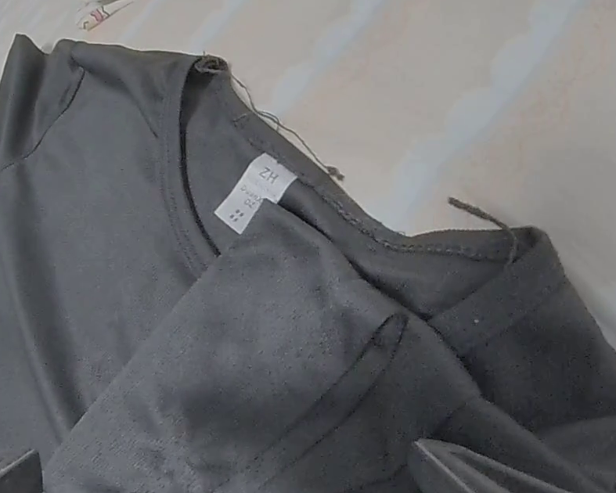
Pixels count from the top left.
The range from the camera to point (392, 279) is 13.2cm.
Point (380, 172) is at a depth of 15.3cm.
The distance separating point (557, 328) and point (398, 91) is roughly 10.4cm.
Depth-wise, of point (13, 305) and point (398, 91), the nearer is point (398, 91).
Point (557, 328) lies at roughly 10.6cm from the camera.
The range from the camera to point (527, 243) is 11.9cm.
Measured from the camera, point (81, 278) is 19.1cm away.
